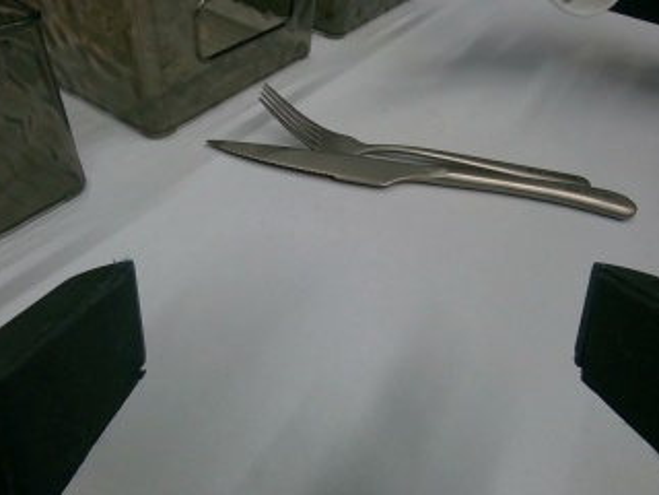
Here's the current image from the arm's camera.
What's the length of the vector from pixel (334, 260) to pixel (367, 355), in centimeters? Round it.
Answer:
I'd say 5 centimeters.
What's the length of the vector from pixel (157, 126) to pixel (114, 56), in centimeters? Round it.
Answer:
I'd say 4 centimeters.
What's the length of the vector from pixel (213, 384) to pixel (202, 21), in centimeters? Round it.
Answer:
I'd say 18 centimeters.
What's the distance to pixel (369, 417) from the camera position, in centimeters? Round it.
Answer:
Maybe 15 centimeters.
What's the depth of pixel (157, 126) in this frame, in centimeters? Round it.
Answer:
Looks like 23 centimeters.
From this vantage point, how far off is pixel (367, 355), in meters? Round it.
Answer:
I'd estimate 0.17 meters.
